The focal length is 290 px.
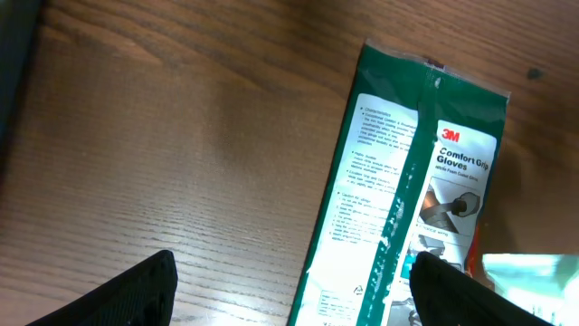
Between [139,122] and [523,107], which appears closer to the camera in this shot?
[139,122]

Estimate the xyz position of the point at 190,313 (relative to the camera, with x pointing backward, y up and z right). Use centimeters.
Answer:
(-22.5, -11.6, -7.8)

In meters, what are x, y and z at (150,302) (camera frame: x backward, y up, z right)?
(-0.082, -0.039, -0.040)

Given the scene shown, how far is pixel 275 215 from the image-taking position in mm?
233

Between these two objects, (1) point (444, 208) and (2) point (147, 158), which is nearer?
(2) point (147, 158)

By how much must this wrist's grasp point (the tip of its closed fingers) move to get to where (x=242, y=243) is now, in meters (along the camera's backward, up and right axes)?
(-0.134, -0.029, -0.037)

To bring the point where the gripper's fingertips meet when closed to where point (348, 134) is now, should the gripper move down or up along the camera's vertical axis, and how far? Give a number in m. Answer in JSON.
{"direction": "up", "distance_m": 0.056}

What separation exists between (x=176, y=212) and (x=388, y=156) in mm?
168

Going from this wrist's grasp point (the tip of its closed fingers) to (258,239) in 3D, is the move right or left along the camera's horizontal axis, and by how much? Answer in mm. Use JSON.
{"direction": "left", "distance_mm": 26}

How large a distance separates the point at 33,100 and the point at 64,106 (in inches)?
0.75

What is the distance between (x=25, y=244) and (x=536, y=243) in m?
0.427

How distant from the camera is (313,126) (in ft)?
0.769

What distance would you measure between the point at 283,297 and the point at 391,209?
11.2 centimetres

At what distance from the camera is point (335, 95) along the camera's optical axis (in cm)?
23.6

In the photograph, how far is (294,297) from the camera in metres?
0.238

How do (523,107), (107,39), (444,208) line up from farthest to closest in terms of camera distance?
(523,107)
(444,208)
(107,39)

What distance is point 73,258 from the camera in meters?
0.209

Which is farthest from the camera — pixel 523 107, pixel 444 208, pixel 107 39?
pixel 523 107

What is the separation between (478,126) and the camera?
244 mm

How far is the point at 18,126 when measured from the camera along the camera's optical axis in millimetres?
199

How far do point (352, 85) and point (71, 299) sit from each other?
0.867 ft

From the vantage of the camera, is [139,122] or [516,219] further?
[516,219]

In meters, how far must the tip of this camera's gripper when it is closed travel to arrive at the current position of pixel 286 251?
0.145

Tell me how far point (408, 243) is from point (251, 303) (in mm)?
134

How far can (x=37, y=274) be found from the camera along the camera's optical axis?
20.5 centimetres

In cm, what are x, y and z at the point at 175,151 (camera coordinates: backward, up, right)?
(-21.7, 0.8, -8.6)

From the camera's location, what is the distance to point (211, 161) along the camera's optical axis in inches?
8.74
